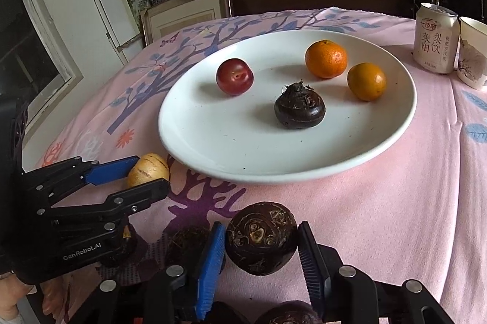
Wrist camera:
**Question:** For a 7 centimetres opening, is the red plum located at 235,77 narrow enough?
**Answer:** yes

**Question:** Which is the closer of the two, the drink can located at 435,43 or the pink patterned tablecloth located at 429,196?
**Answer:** the pink patterned tablecloth

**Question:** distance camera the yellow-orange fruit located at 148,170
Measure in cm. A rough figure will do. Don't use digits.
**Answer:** seventeen centimetres

